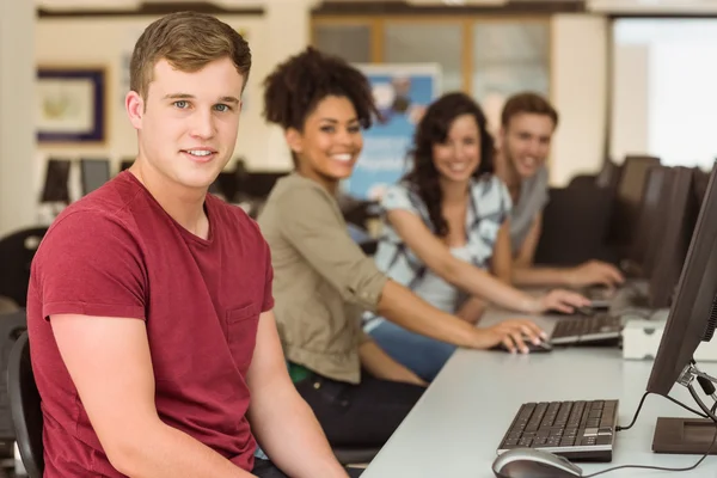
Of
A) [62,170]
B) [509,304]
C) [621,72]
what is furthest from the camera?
[621,72]

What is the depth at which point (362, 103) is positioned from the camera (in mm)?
2855

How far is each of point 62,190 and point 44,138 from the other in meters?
6.92

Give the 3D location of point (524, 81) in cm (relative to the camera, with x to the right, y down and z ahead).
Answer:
(163, -155, 1090)

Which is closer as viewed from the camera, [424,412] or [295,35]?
[424,412]

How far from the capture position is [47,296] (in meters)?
1.44

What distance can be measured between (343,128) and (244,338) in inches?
45.3

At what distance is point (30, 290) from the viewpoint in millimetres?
1532

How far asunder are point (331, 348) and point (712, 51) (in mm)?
9477

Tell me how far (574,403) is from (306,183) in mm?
1006

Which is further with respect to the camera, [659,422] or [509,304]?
[509,304]

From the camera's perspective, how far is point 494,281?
3082 mm

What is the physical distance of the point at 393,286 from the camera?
8.25 ft

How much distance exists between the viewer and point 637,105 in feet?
35.9

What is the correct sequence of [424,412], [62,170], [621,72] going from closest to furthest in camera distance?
[424,412], [62,170], [621,72]

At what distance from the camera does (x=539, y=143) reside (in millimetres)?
4234

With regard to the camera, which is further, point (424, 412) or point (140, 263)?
point (424, 412)

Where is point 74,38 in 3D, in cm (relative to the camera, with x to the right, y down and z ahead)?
(-313, -221, 1220)

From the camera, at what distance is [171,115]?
1578 millimetres

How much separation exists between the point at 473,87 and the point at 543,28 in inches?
35.6

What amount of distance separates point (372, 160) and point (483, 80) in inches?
54.9

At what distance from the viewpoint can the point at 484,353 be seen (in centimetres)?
246

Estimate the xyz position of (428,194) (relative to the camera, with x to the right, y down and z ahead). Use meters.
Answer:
(0.21, -0.14, 3.35)
